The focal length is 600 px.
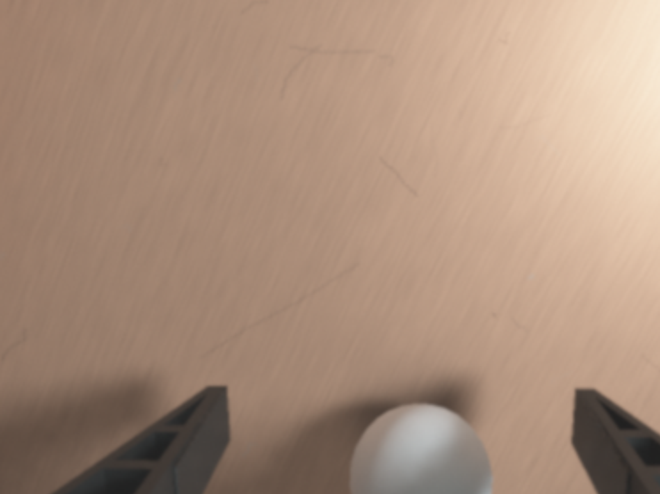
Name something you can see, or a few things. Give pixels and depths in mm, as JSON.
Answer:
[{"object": "ball", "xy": [420, 480], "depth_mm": 162}]

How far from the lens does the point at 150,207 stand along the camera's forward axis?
19.6 cm

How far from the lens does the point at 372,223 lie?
0.189m

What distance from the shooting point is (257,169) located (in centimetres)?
19.0

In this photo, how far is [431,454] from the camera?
0.165 m

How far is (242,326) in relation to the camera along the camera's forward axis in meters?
0.201
